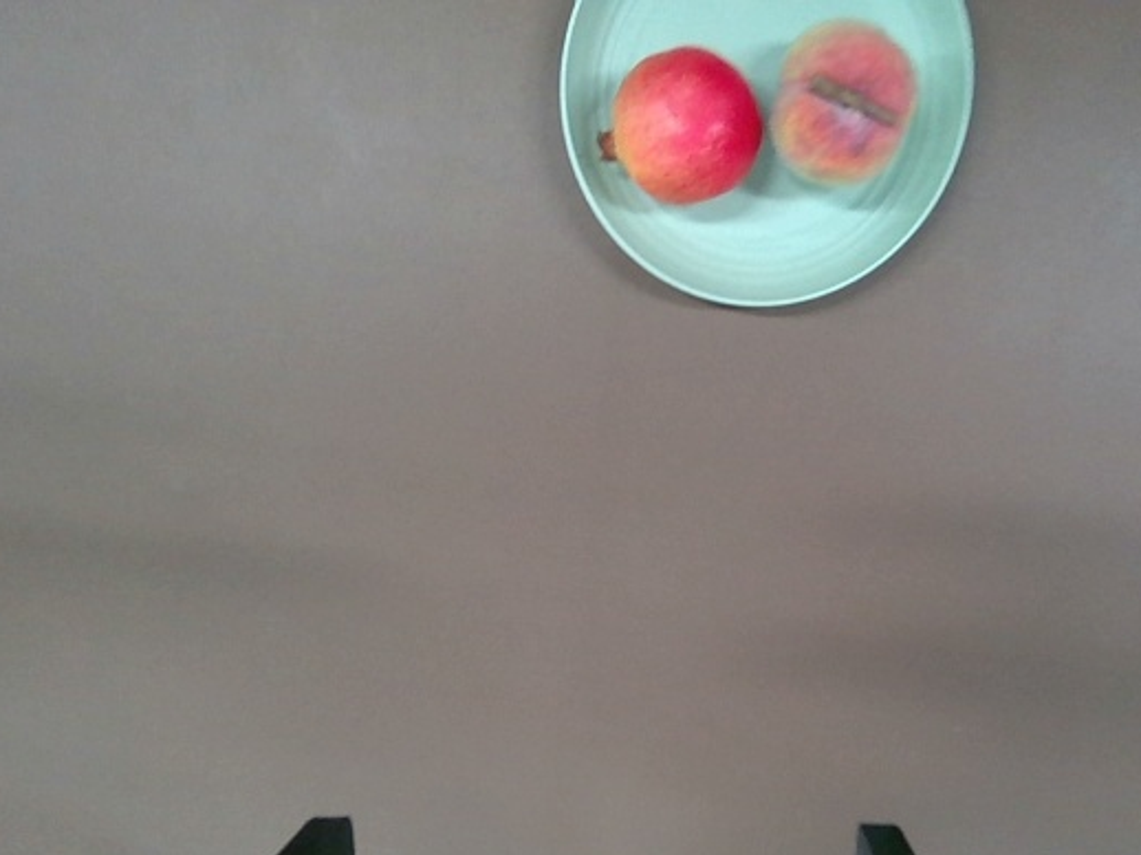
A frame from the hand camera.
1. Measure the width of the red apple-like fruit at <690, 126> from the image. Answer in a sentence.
To grasp the red apple-like fruit at <690, 126>, the gripper must open about 8.1 centimetres.
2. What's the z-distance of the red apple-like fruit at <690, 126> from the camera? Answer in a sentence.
The scene depth at the red apple-like fruit at <690, 126> is 44.3 centimetres.
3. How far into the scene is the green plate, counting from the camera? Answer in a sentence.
Measured from the camera, the green plate is 50.8 centimetres away.
